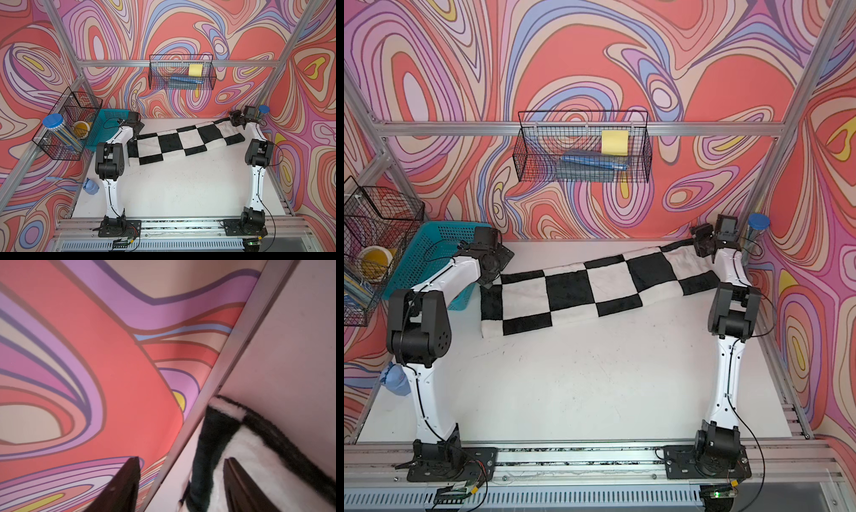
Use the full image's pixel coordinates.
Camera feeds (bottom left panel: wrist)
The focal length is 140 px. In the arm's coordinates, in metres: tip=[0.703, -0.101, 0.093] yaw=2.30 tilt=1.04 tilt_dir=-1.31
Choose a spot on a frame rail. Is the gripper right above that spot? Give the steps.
Frame rail: at (235, 347)
Going straight down, the gripper lands at: (237, 445)
Offset right in the image ≈ -0.020 m
Offset up in the image ≈ 0.085 m
Image right, in the arm's axes = (cos(yaw), sin(yaw)) = (cos(2.30), sin(2.30)) = (-0.666, 0.746)
Image up, in the arm's axes = (-sin(yaw), cos(yaw)) = (-0.746, -0.666)
Move = offset right × image right + offset up × image up = -0.020 × (-0.666, 0.746) + 0.085 × (-0.746, -0.666) = (-0.050, -0.072) m
Target = tip + move = (0.703, -0.101) + (-0.050, -0.072) = (0.653, -0.173) m
Length of the move = √((-0.050)² + (-0.072)²) = 0.088 m
Lined up (within 0.02 m)? 0.088 ≥ 0.02, so no
